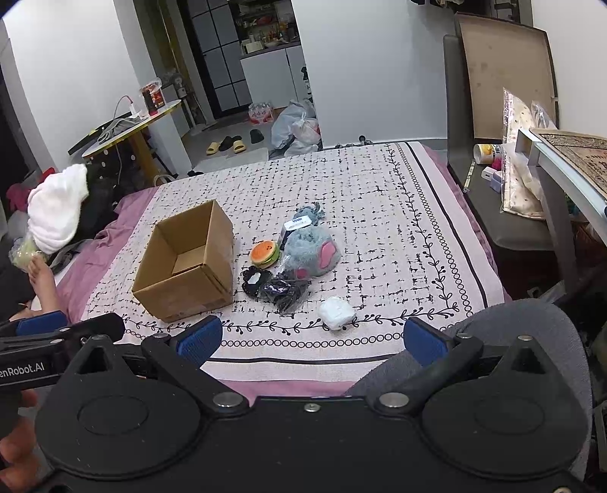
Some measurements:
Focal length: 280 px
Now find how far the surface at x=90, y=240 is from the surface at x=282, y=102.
about 96.4 inches
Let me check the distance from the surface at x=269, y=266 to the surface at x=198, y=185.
about 20.5 inches
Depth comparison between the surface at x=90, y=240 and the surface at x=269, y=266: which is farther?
the surface at x=90, y=240
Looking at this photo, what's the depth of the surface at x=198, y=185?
about 34.1 inches
